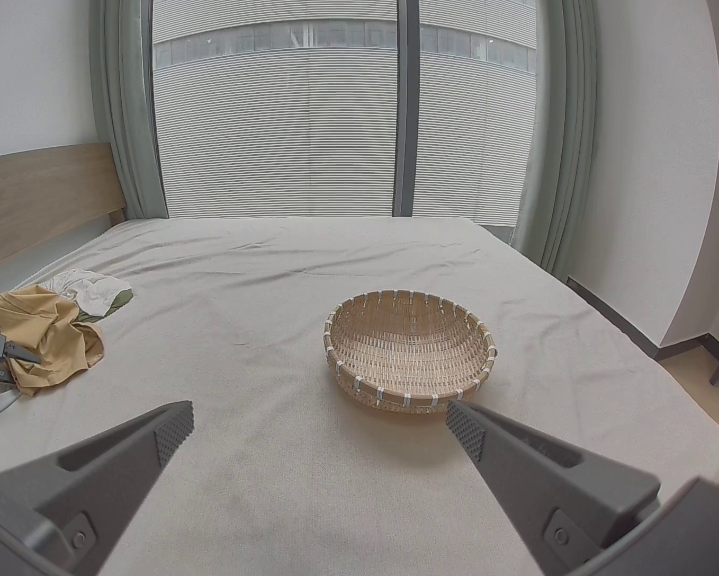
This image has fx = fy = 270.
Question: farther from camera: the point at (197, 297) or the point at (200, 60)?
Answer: point at (200, 60)

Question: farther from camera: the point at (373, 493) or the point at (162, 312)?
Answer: point at (162, 312)

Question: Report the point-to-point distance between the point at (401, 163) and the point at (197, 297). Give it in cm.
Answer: 117.4

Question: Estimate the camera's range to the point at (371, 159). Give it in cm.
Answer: 139.7

